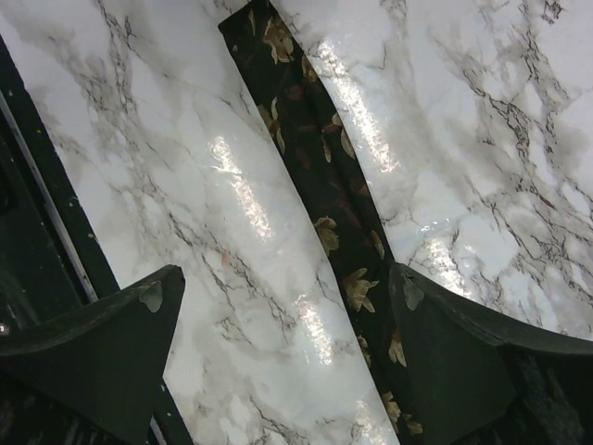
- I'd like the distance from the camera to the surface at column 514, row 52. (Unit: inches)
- Close to 8.9 inches.
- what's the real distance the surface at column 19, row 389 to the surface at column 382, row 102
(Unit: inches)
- Estimated: 9.2 inches.
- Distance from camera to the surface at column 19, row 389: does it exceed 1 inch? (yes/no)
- Yes
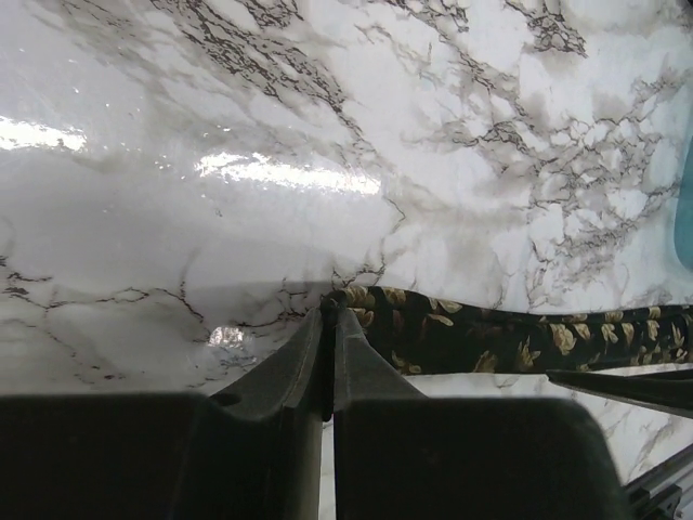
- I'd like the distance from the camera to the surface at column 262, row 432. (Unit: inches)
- Close to 1.7 inches.
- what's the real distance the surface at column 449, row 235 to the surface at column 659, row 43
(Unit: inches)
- Estimated: 11.1 inches.
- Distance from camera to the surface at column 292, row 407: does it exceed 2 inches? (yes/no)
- Yes
